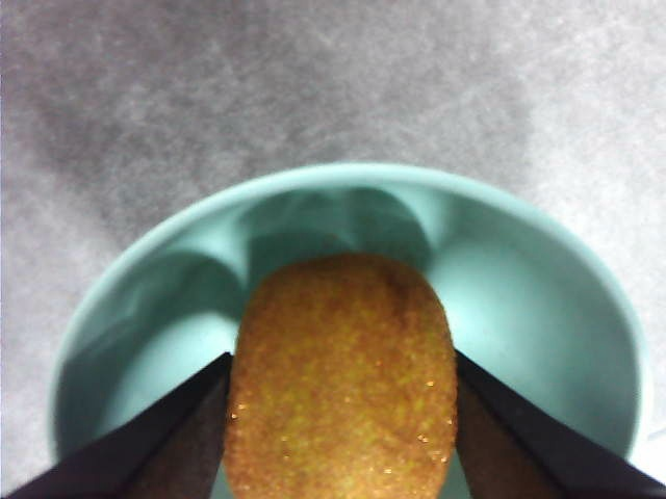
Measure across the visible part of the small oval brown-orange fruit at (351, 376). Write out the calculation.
Physical size: about 4.6 cm
Edge pixels: (231, 376), (455, 376)
Size in pixels = 455 - 231 = 224 px
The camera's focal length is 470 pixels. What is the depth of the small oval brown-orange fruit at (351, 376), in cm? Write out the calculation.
Distance = focal length * physical size / size in pixels = 470 * 4.6 / 224 = 9.7 cm
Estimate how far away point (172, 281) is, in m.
0.115
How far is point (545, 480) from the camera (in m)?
0.071
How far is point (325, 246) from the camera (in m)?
0.129
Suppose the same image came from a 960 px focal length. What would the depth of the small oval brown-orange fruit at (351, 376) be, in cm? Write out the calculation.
Distance = focal length * physical size / size in pixels = 960 * 4.6 / 224 = 19.7 cm
